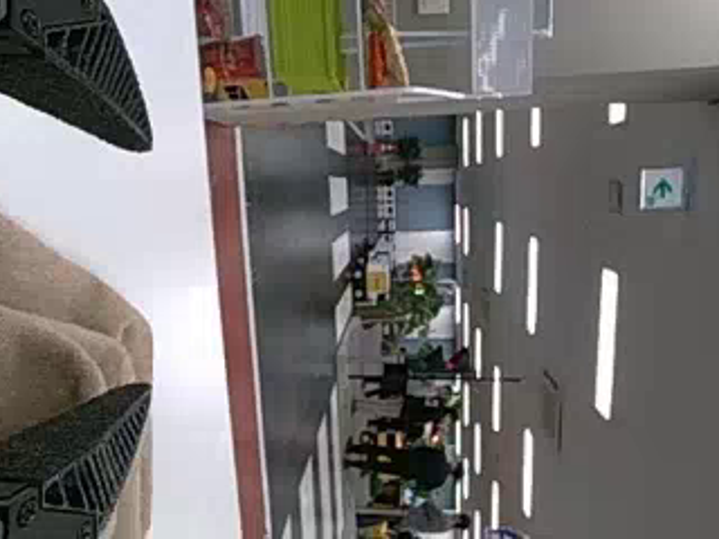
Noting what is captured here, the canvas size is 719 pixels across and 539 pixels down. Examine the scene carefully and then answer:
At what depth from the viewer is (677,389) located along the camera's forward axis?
313.4cm

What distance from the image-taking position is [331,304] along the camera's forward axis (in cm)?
642.8

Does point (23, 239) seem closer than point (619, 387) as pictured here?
Yes

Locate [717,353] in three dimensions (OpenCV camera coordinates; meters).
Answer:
(1.968, 0.464, 2.727)

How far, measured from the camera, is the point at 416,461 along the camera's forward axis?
6.743m

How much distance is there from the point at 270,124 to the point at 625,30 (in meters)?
1.860

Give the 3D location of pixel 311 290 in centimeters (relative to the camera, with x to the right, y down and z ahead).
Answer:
(-51.9, 22.7, 517.9)

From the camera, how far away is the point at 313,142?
549.4cm

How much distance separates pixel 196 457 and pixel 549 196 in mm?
5827

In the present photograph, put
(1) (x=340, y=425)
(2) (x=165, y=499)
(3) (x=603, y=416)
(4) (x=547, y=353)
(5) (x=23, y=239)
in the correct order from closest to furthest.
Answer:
(5) (x=23, y=239) → (2) (x=165, y=499) → (3) (x=603, y=416) → (4) (x=547, y=353) → (1) (x=340, y=425)

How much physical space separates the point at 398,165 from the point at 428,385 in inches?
152.83

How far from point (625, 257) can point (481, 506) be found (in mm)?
6281

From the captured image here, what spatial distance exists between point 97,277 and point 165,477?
0.215 m

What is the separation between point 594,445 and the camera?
450.9cm

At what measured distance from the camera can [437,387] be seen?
785.4 centimetres

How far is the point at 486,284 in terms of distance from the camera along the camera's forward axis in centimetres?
837.8

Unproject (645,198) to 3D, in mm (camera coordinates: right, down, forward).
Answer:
(1692, -420, 2923)

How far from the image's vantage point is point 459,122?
858.9 centimetres

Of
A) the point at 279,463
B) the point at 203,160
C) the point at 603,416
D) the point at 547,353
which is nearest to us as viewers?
the point at 203,160

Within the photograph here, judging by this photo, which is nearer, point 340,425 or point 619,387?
point 619,387

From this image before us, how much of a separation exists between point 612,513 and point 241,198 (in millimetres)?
3940

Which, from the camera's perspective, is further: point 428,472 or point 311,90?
point 428,472

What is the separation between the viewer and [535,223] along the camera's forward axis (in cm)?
633.4
